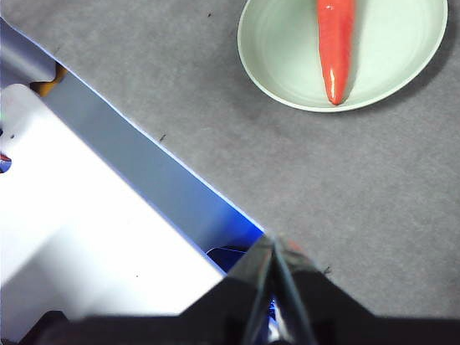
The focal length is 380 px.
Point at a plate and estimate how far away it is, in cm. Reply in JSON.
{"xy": [276, 49], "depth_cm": 40.0}
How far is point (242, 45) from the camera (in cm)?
38.5
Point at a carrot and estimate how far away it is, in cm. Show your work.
Pixel: (334, 28)
Edges: (319, 38), (352, 38)
Size in pixels = 352 − 319 = 33 px
True size ≈ 3.1 cm
Distance from the camera = focal length × true size / size in pixels = 380 × 3.1 / 33 = 35.7 cm
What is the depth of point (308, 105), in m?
0.35
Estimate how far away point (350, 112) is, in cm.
35.4
